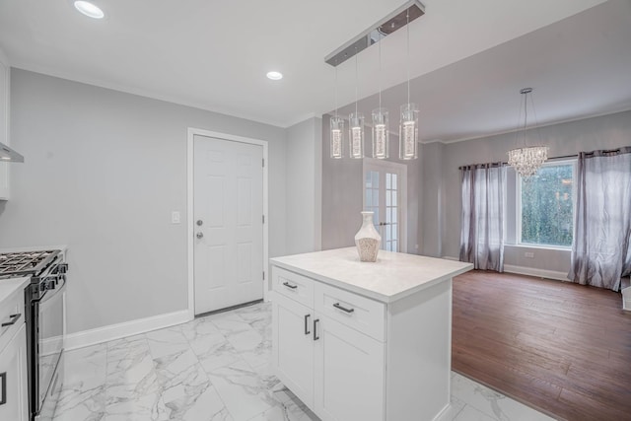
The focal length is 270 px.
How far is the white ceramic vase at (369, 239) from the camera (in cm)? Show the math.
Opposite edges: (367, 211), (367, 262)
Physical size ≈ 34.2 cm
Size in the image = 262 - 211 = 51 px
Depth = focal length × physical size / size in the image = 270 × 34.2 / 51 = 181.1 cm
